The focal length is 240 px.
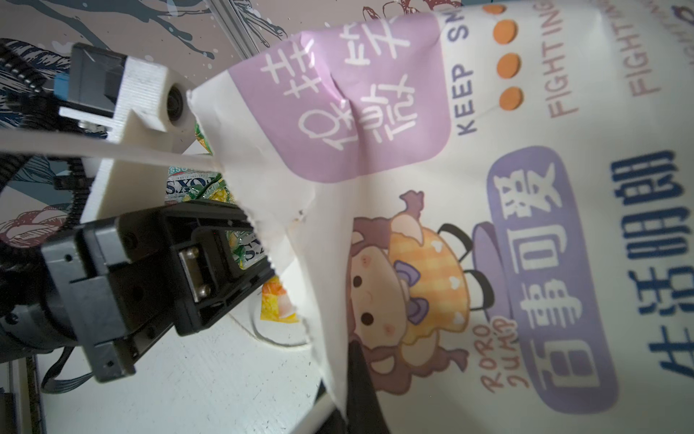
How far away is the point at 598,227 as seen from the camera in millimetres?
82

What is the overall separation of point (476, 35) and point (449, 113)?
0.03m

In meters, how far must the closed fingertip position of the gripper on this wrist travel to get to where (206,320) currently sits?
0.09

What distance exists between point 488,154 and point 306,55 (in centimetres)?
8.4

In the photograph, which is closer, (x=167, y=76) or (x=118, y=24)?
(x=167, y=76)

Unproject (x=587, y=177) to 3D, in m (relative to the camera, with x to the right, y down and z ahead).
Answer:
(0.083, -0.011, 0.083)

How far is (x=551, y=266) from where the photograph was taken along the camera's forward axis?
0.281ft

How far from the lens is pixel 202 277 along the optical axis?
5.42 inches

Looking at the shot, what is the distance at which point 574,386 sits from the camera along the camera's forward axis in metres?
0.08

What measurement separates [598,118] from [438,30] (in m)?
0.06

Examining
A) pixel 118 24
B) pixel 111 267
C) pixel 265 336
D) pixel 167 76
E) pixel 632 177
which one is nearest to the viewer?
pixel 632 177

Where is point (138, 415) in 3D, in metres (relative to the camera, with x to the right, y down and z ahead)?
(-0.242, 0.220, 0.282)

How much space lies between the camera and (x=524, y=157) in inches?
3.63

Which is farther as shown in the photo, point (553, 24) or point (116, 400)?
point (116, 400)

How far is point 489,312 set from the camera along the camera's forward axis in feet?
0.29

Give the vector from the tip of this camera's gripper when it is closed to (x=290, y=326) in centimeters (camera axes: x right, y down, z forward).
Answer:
(-6.1, 6.9, 17.9)

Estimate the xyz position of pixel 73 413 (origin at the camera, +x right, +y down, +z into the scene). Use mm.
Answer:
(-353, 243, 313)

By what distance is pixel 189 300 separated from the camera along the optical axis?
12.9cm

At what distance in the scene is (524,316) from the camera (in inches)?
3.41

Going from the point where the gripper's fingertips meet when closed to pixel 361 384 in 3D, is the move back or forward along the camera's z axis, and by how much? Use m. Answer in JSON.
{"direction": "back", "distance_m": 0.025}

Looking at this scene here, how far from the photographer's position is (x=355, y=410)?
0.204 ft

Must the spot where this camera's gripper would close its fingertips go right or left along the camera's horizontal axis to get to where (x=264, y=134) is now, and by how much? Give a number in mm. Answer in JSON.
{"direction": "left", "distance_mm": 30}

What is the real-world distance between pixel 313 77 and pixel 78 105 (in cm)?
11.7

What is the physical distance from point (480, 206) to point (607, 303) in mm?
49

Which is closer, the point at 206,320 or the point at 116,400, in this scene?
the point at 206,320

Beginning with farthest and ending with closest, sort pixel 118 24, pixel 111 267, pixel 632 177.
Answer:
pixel 118 24 → pixel 111 267 → pixel 632 177

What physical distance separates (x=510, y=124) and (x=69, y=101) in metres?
0.20
